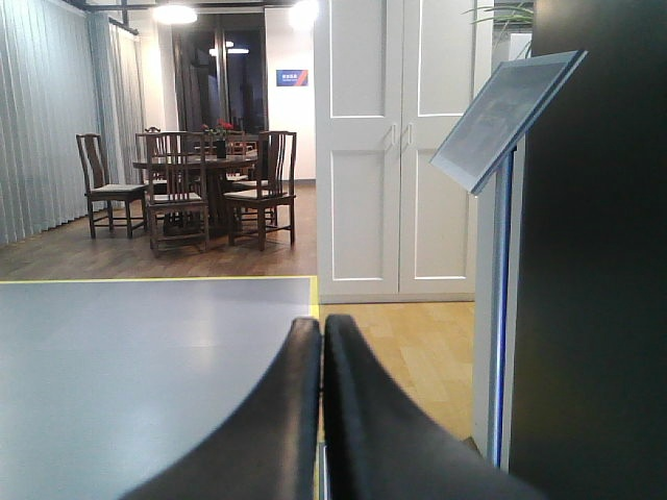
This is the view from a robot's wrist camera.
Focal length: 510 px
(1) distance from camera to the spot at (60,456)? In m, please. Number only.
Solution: 1.711
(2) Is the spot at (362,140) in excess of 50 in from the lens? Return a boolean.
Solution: True
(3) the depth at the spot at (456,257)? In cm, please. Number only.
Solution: 287.0
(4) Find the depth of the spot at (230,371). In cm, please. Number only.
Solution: 220.5
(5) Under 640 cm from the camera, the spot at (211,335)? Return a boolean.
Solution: True
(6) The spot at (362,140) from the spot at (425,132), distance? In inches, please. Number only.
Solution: 13.4
